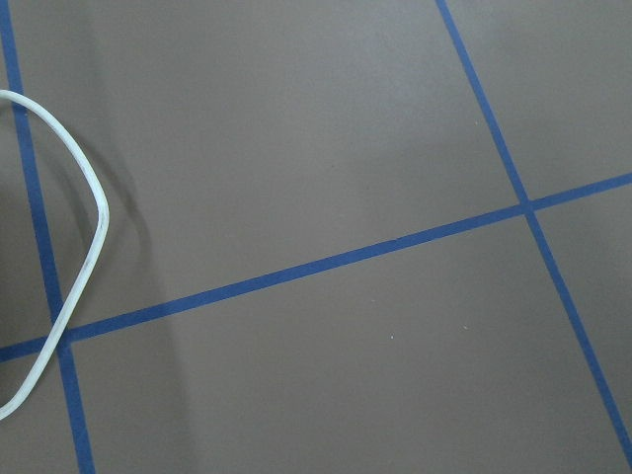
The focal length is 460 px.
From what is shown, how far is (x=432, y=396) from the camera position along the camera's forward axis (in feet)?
1.217

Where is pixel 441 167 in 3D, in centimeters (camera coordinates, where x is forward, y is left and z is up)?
(42.1, -11.5, 6.6)

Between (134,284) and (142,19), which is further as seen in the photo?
(142,19)

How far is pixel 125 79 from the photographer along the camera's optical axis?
396 millimetres

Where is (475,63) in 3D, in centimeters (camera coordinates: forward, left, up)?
(45.3, -15.8, 17.3)

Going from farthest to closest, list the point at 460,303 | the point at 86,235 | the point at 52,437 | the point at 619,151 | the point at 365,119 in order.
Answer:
the point at 619,151 → the point at 365,119 → the point at 460,303 → the point at 86,235 → the point at 52,437

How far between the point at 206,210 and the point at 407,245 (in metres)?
0.173

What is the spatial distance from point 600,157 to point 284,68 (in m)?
0.319

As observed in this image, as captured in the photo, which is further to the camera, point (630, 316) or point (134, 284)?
point (630, 316)

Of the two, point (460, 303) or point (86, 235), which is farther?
point (460, 303)

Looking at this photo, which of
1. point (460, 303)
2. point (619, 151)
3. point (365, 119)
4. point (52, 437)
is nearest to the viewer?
point (52, 437)

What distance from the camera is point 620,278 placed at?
42.0cm

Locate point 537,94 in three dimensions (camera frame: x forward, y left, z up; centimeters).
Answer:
(45.5, -22.0, 14.4)

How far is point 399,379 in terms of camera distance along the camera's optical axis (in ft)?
1.215

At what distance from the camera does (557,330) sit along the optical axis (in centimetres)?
40.0

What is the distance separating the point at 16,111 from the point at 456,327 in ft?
1.339

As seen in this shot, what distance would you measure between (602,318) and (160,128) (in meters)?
0.423

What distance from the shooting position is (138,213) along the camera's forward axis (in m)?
0.371

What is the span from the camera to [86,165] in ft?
1.145

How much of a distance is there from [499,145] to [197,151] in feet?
0.915

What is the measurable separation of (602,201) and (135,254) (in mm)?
426

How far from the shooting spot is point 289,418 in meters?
0.351

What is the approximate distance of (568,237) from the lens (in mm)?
423
